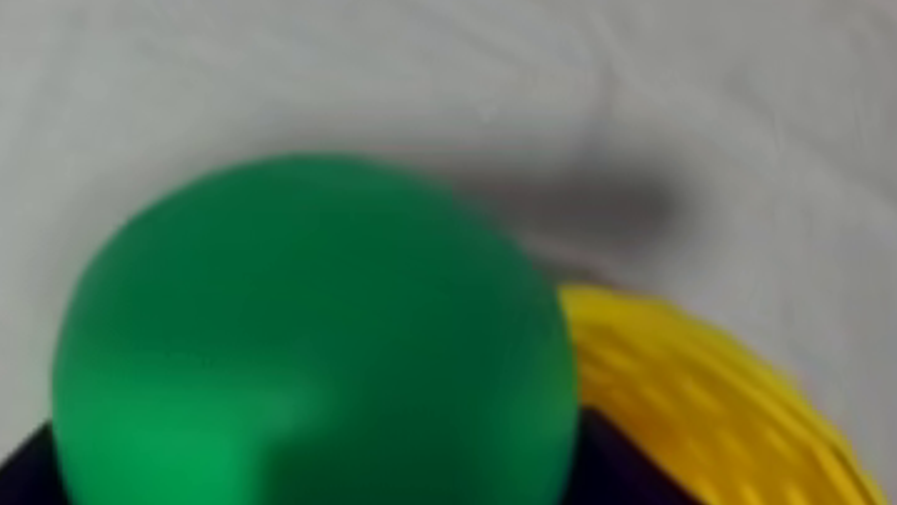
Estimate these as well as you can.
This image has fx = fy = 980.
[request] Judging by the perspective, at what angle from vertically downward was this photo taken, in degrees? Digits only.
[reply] 14
